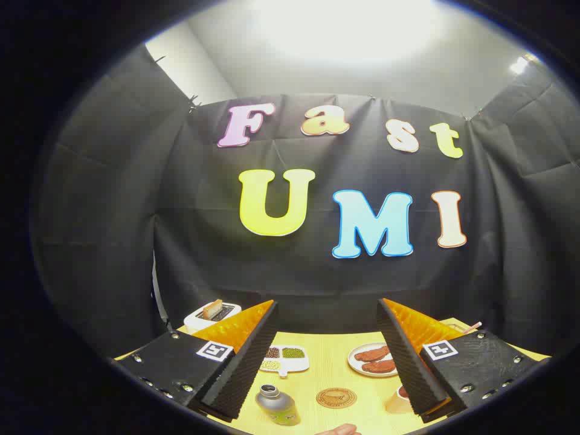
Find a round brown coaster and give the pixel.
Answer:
[337,397]

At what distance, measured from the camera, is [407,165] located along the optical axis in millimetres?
738

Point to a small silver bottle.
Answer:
(276, 405)

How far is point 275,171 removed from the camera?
0.814 meters

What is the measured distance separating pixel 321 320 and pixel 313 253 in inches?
11.92

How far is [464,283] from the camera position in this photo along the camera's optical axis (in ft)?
1.886

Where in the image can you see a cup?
[399, 399]

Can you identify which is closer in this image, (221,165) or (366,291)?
(366,291)

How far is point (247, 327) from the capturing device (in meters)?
0.106

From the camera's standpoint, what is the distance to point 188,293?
0.744 meters

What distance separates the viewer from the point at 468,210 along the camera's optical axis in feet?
2.114

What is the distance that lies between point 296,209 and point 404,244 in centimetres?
44.6

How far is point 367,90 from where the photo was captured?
3.030 feet

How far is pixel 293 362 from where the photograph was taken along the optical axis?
0.407m

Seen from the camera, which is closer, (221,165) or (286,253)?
(286,253)

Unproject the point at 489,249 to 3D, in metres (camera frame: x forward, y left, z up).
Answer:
(0.564, -0.929, -0.170)

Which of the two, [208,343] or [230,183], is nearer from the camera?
[208,343]

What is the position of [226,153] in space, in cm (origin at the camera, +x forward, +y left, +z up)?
(86.5, 31.0, 34.1)

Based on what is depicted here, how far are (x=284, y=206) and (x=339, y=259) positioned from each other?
0.308m

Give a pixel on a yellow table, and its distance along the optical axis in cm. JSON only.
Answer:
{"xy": [329, 361], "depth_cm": 41.2}

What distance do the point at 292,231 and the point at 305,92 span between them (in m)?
0.994
